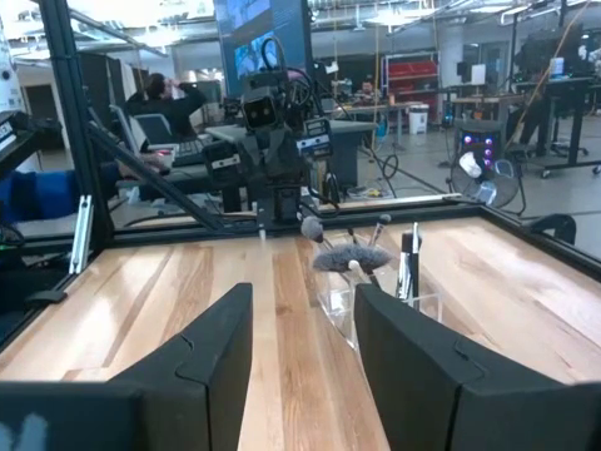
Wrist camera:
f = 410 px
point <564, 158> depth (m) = 4.043
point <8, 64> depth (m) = 3.321
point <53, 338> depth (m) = 0.451
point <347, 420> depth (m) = 0.325
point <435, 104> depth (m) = 4.274
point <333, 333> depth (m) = 0.442
